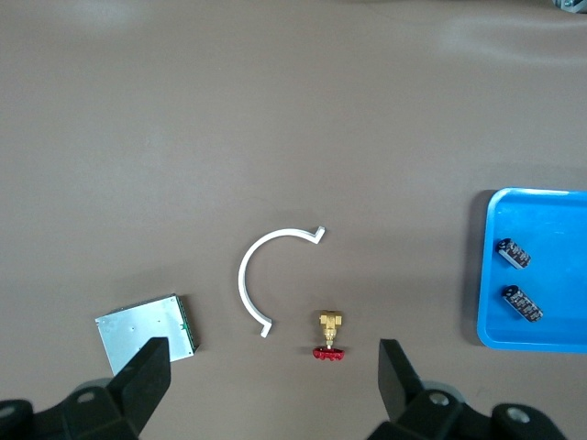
1. I'd like the distance from the camera to the tray seen at (542, 275). Measure in mm.
598
2. From this vantage point, how far off is pixel (187, 390) (mm)?
591
3. I'd like the distance from the camera to pixel (358, 390). Measure in mm.
600
4. Say how far pixel (161, 195) is from pixel (170, 311). Measure in mm.
184
5. Estimate depth: pixel (495, 394). Measure in mm.
609
6. What's the camera depth reading for pixel (161, 195) (mm)?
574
